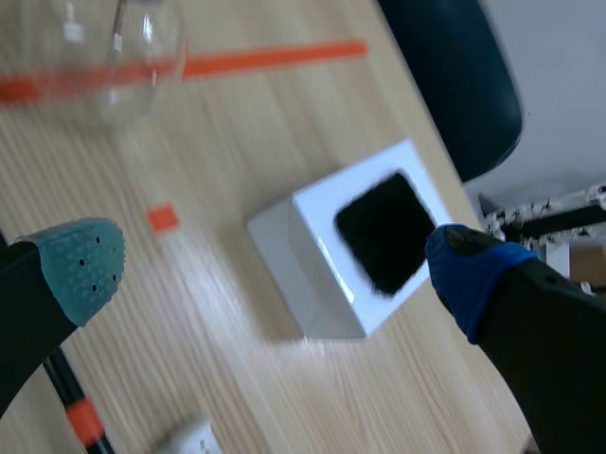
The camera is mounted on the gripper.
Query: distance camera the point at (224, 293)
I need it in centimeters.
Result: 28.9 cm.
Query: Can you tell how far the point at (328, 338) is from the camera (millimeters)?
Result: 294 mm.
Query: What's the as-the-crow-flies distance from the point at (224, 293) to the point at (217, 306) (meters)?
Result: 0.012 m.
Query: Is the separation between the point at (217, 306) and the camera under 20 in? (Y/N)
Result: Y.
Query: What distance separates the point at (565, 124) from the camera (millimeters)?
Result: 1239 mm.
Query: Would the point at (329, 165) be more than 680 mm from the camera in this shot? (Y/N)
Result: N.
